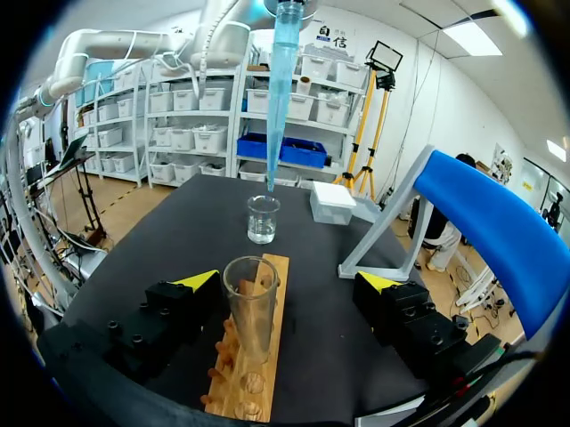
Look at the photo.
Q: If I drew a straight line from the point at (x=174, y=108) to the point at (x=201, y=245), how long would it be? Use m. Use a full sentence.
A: The distance separating the point at (x=174, y=108) and the point at (x=201, y=245) is roughly 2.00 meters.
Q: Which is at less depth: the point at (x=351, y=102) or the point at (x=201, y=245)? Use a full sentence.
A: Checking the point at (x=351, y=102) against the point at (x=201, y=245), the one with less depth is the point at (x=201, y=245).
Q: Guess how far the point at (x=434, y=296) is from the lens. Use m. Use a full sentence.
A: Looking through the camera, the point at (x=434, y=296) is about 1.14 meters away.
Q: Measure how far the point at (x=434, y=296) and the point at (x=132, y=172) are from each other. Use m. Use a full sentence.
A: The point at (x=132, y=172) lies at a distance from the point at (x=434, y=296) of about 3.94 meters.
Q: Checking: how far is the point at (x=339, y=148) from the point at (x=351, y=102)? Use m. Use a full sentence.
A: Between the point at (x=339, y=148) and the point at (x=351, y=102), the distance is 0.60 meters.
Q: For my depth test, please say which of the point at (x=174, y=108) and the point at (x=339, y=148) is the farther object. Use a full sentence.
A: Between the point at (x=174, y=108) and the point at (x=339, y=148), the one lying at greater depth is the point at (x=339, y=148).
